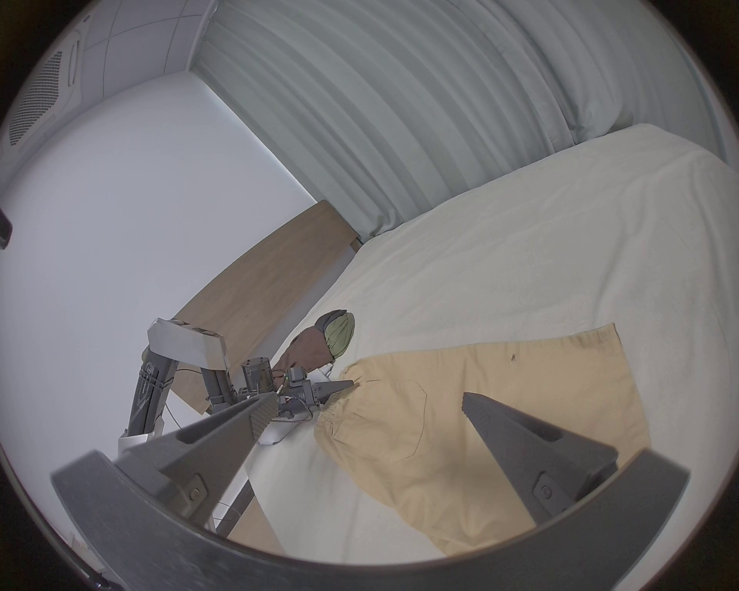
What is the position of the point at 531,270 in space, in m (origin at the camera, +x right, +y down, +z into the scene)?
(0.310, -0.048, 0.312)

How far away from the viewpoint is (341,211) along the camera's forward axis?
138.2 cm

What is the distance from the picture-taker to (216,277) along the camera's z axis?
2.804ft

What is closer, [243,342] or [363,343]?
[363,343]

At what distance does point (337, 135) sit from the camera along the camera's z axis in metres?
1.031

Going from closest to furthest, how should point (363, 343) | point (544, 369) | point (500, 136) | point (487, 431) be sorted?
point (487, 431) → point (544, 369) → point (363, 343) → point (500, 136)

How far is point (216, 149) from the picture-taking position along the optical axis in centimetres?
96.4

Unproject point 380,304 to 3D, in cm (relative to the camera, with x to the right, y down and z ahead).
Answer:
(3.8, 2.8, 62.0)

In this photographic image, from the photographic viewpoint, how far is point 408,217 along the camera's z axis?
1.266m

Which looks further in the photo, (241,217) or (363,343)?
(241,217)

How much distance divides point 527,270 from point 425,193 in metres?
0.954

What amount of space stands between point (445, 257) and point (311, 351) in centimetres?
49.5

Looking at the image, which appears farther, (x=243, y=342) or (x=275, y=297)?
(x=275, y=297)

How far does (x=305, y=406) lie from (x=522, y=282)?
463 millimetres

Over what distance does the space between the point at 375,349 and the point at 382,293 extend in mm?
243

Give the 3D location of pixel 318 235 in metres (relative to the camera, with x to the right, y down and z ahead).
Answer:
(-0.343, -0.412, 1.304)

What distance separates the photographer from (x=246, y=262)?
97.2 centimetres

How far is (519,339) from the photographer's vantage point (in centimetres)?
24.1

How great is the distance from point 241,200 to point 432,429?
144.5 centimetres

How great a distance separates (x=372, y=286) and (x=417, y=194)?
0.743 m

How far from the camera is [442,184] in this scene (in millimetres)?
1027

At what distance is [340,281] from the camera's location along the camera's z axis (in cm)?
111.8

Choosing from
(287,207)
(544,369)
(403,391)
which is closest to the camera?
(544,369)
